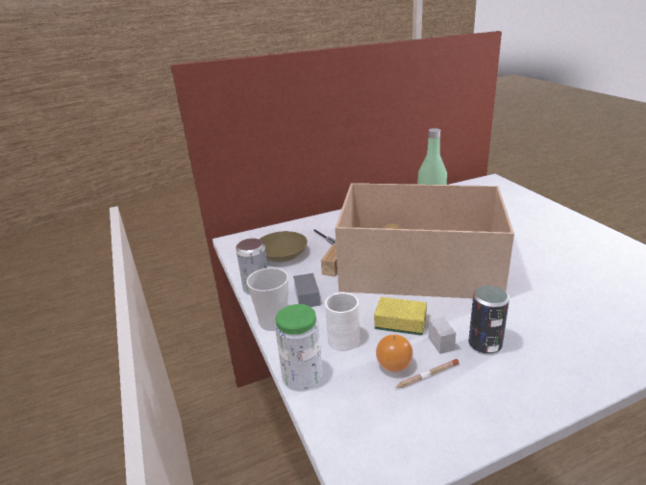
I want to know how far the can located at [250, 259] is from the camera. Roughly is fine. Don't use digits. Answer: one thousand one hundred eight millimetres
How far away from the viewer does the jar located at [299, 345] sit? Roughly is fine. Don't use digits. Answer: eight hundred twenty-nine millimetres
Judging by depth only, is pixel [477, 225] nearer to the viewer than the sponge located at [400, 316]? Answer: no
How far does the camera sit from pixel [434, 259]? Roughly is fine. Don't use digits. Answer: one thousand fifty-seven millimetres
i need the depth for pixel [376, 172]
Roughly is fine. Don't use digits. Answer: one thousand six hundred eight millimetres
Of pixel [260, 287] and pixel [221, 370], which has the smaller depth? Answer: pixel [260, 287]
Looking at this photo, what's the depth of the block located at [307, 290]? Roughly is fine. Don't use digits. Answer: one thousand ninety-eight millimetres
